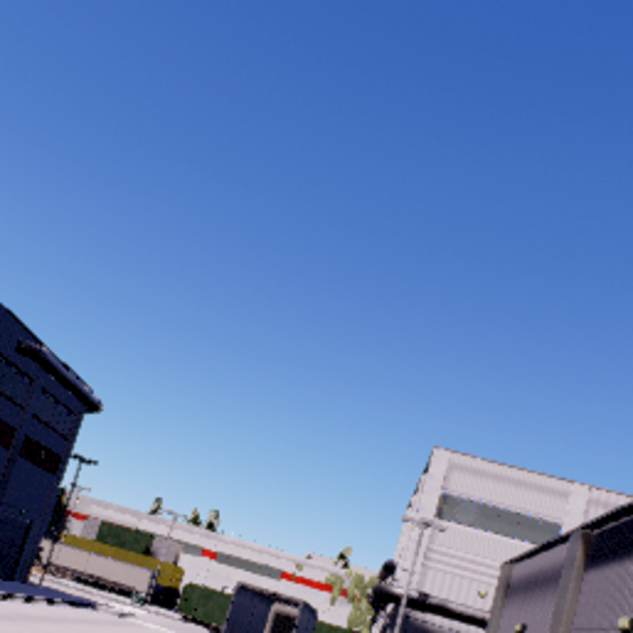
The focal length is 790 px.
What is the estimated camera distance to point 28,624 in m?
29.5

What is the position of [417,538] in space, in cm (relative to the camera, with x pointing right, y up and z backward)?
(578, -1298, -4427)

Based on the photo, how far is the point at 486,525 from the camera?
4473 centimetres

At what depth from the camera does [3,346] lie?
44.7m

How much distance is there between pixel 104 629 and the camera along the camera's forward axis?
123ft

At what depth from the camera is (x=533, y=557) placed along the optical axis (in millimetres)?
20881

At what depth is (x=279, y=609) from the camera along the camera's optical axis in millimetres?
42649

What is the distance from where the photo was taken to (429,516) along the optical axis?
4474 cm

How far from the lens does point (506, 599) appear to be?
2283cm

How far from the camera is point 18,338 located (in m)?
46.2
